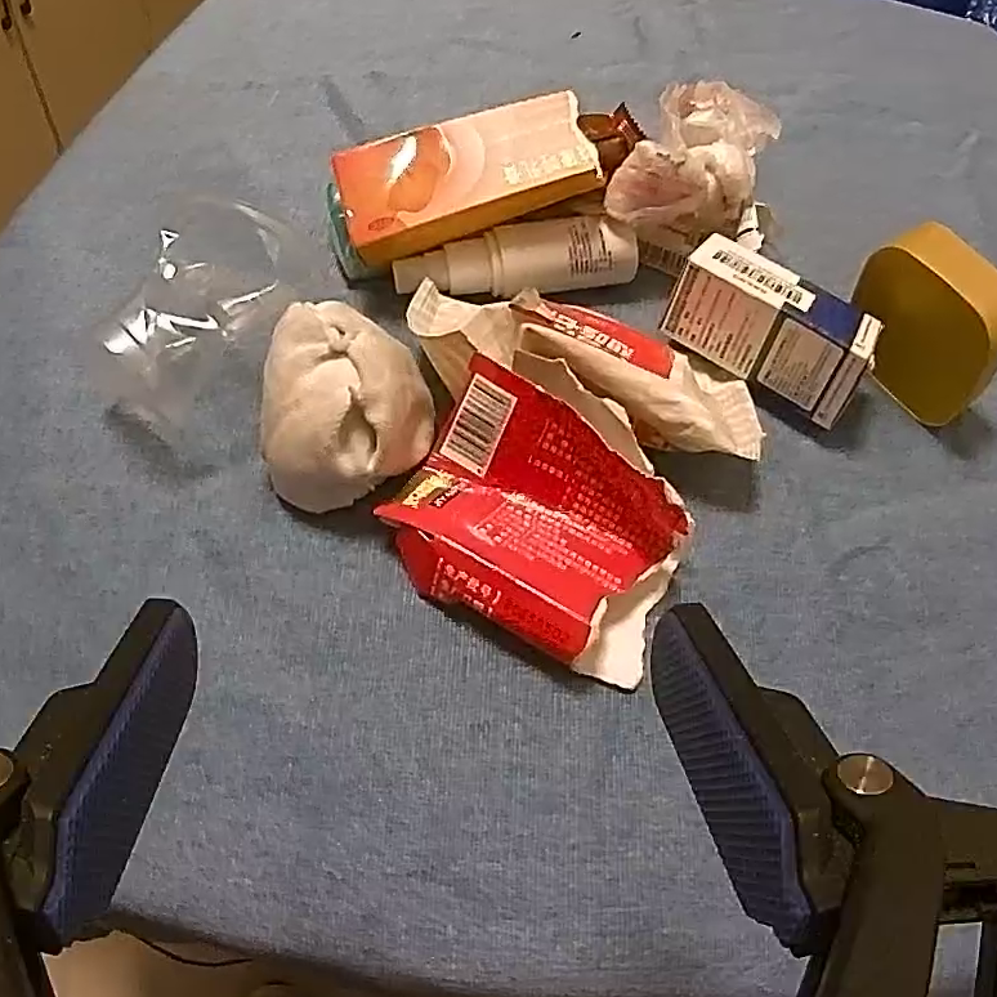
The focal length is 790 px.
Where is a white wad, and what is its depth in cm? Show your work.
Pixel: (344, 411)
Edge pixels: (347, 305), (347, 508)
Size in the image = 508 − 305 = 203 px
Actual size ≈ 6.5 cm
Depth = focal length × actual size / size in the image = 790 × 6.5 / 203 = 25.3 cm
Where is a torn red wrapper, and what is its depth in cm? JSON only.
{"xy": [531, 533], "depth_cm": 23.6}
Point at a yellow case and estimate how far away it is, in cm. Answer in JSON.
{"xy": [943, 321], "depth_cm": 24.4}
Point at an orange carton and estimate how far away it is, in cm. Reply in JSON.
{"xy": [466, 173], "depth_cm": 29.8}
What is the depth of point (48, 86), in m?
1.187
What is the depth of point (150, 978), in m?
0.682
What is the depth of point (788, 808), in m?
0.070
